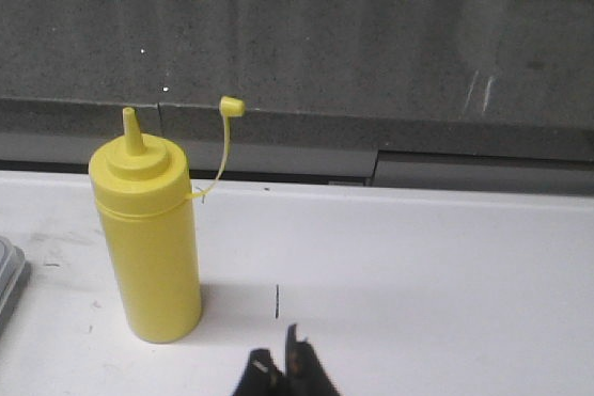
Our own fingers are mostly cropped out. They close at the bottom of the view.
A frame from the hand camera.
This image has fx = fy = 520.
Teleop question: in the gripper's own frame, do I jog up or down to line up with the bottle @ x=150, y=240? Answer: Down
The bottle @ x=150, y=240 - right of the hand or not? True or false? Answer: False
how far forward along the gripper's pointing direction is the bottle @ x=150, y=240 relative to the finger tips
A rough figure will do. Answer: About 22 cm
